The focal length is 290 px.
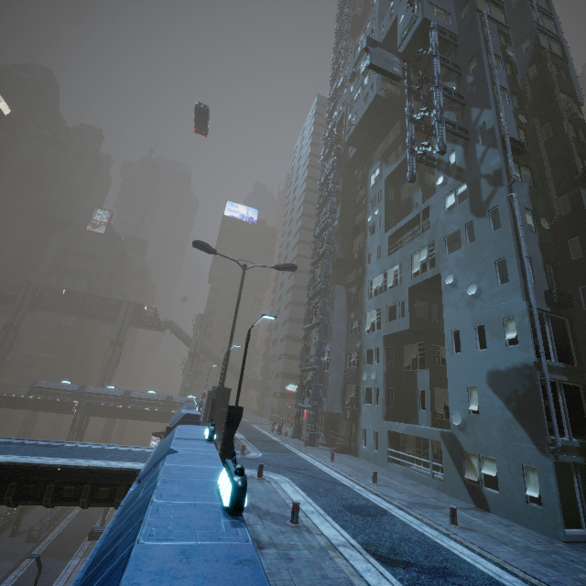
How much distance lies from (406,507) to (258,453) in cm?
1025

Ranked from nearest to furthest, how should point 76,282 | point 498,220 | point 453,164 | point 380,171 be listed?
point 498,220
point 453,164
point 380,171
point 76,282

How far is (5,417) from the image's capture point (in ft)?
219

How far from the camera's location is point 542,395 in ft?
37.9

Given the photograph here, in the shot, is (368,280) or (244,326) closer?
(368,280)

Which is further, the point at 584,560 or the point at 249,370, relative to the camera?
the point at 249,370

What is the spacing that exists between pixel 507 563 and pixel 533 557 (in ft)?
4.30

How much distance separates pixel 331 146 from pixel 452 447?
3579 cm

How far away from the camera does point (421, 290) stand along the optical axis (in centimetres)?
2108

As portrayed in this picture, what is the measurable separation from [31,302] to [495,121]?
69269 millimetres

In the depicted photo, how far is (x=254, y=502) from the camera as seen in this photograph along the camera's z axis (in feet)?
33.9

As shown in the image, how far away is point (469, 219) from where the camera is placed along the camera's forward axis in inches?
664

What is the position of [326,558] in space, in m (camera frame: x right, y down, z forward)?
(0.82, 6.49, 7.17)

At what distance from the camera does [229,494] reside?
3.99 metres

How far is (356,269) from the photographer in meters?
31.4

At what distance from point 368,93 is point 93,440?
94545 mm

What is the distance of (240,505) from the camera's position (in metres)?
3.86

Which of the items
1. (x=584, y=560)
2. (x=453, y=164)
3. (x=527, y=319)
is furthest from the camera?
(x=453, y=164)

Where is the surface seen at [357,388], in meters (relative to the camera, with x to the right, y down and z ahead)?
(5.41, 8.02, 24.56)

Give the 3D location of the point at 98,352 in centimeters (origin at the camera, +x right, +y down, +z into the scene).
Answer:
(-4877, 1503, 7344)

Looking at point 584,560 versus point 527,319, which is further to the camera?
point 527,319

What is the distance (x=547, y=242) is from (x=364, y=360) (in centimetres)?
1424

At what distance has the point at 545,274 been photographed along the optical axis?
14.0 meters
